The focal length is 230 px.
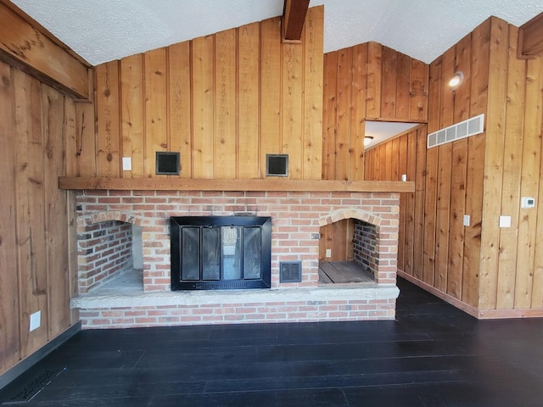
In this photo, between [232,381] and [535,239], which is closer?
[232,381]

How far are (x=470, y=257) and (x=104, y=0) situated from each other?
12.7 ft

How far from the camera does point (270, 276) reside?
220 cm

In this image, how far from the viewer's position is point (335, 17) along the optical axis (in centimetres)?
238

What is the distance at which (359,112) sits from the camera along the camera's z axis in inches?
116

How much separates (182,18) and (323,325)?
9.64 ft

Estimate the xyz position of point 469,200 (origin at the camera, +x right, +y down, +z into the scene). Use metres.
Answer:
(2.13, -0.03, 2.48)

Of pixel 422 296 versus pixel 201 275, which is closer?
pixel 201 275

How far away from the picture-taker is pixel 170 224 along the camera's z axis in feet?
6.94

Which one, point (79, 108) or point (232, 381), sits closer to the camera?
point (232, 381)

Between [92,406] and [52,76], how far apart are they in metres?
2.20

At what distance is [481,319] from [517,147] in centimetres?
178

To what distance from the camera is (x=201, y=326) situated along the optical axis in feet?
7.12

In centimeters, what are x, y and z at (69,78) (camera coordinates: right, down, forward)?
(-160, -100, 184)

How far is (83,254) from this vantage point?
211 centimetres

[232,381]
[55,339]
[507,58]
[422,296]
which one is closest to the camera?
[232,381]

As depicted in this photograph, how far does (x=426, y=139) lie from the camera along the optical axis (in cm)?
310

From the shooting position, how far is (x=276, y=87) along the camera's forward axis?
217 centimetres

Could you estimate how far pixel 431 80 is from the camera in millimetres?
2973

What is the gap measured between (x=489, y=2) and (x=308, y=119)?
75.1 inches

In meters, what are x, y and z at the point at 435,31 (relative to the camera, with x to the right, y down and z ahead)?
(1.80, -1.88, 2.53)

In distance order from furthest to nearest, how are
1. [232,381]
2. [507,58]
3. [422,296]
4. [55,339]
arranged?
[422,296]
[507,58]
[55,339]
[232,381]

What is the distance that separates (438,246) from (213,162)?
289 centimetres
